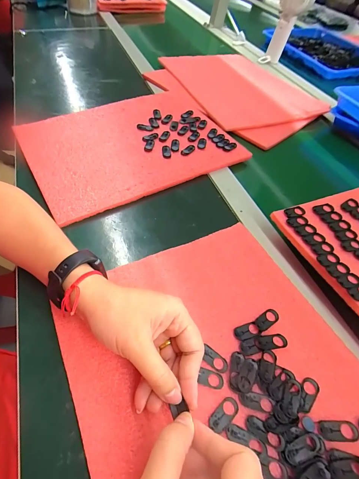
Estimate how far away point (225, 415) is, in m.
0.224
